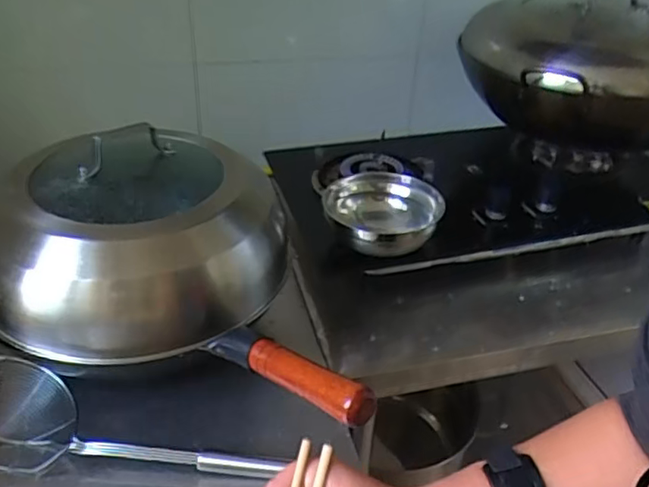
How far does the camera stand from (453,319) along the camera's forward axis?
2.935 ft

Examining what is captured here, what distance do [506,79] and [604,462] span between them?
0.756 m

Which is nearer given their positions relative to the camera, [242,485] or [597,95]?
[242,485]

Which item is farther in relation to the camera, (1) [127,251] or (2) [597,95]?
(2) [597,95]

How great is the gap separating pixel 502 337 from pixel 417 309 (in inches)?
5.38

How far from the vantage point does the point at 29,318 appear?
22.09 inches

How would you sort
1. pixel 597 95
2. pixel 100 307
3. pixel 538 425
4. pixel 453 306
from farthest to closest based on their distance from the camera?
pixel 538 425
pixel 453 306
pixel 597 95
pixel 100 307

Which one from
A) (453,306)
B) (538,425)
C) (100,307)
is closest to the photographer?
(100,307)

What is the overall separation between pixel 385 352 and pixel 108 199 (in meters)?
0.423

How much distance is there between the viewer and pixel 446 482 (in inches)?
16.48

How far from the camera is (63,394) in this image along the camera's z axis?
25.28 inches

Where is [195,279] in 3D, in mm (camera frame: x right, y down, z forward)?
(-130, 36, 586)

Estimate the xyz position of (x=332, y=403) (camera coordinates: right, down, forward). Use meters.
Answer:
(0.007, 0.131, 0.479)

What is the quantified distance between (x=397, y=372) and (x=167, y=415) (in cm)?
31.1

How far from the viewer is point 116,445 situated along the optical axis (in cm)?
60.4

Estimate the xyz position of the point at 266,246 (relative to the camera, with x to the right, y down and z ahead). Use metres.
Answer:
(-0.068, 0.003, 0.682)

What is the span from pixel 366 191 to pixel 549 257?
367mm

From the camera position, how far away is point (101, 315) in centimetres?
56.3

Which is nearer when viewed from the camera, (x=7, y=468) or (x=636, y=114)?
(x=7, y=468)

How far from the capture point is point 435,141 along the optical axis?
3.914ft

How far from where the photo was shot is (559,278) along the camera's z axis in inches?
39.11

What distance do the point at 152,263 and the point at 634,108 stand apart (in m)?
0.712

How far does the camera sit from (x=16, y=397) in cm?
64.8
